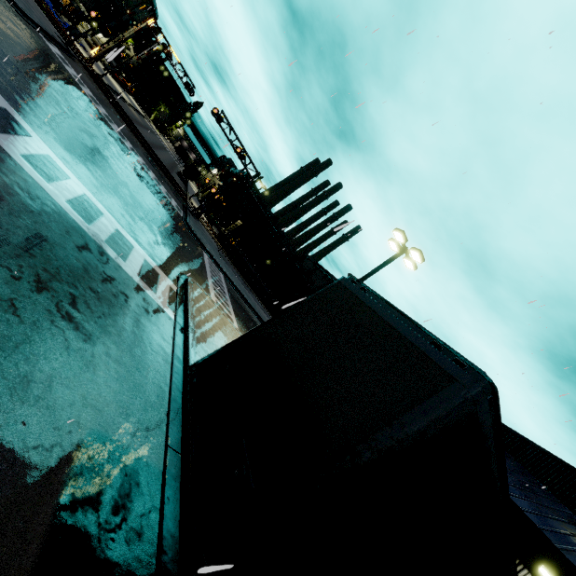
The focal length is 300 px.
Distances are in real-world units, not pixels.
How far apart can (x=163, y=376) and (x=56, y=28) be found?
3531 cm

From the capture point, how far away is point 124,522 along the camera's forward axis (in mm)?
4144

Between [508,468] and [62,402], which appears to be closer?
[62,402]

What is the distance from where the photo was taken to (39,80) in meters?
13.3

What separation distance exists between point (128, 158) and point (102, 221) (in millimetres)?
13644

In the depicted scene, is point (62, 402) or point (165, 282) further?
point (165, 282)

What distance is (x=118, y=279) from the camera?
27.6 feet

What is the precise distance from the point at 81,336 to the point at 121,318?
168 cm

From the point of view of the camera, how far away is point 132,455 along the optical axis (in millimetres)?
5002

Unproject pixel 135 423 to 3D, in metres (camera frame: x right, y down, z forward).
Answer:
(-2.80, 2.49, 5.51)

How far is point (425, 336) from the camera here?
3.20m

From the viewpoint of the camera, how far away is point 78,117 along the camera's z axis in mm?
15421

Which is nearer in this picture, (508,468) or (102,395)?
(102,395)

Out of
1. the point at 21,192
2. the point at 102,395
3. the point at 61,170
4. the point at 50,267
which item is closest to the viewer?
the point at 102,395

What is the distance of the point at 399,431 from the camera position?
8.23 feet

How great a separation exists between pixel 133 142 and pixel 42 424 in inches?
1228

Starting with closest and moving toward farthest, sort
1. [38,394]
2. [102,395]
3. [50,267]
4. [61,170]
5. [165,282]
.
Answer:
[38,394] < [102,395] < [50,267] < [61,170] < [165,282]

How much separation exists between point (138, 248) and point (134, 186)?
786 cm

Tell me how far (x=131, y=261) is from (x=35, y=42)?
58.3ft

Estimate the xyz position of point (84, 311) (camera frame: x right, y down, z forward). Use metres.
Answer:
(-4.19, 0.49, 6.16)

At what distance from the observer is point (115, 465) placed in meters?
4.57

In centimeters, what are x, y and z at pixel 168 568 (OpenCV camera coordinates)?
(-168, 394, 423)

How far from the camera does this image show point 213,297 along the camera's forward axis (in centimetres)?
1801
